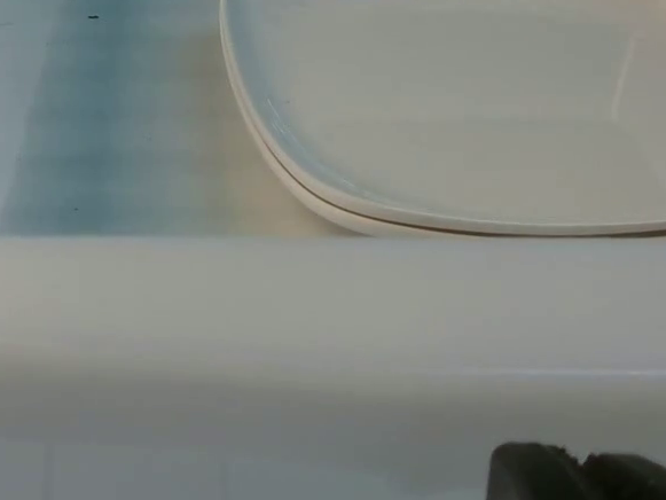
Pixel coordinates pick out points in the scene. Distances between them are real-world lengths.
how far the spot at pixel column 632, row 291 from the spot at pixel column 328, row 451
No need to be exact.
around 4 centimeters

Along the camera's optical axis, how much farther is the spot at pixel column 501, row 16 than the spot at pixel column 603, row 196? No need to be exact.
around 12 centimeters

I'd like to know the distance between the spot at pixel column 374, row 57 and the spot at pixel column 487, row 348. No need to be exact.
around 37 centimeters

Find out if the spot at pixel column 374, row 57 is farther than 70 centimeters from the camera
no

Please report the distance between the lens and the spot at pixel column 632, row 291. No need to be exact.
around 14 centimeters

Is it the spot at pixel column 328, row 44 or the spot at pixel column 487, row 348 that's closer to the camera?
the spot at pixel column 487, row 348

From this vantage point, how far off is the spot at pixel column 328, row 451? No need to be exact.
around 13 centimeters

